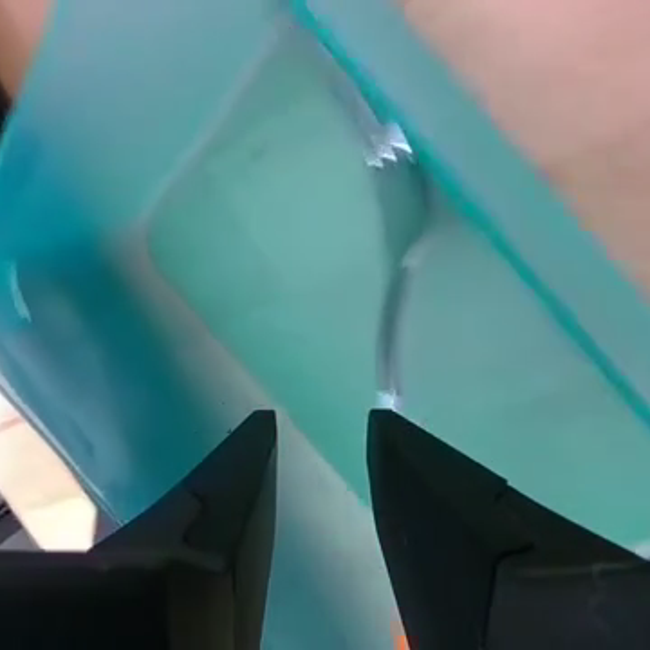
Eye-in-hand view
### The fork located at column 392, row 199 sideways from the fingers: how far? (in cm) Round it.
Right: 2 cm.

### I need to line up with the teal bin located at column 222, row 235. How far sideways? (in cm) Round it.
Left: 2 cm.

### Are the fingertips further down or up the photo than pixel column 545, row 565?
Up.

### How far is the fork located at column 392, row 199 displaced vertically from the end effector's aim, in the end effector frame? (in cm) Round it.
Up: 4 cm.

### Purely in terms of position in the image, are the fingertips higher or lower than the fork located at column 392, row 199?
Lower.

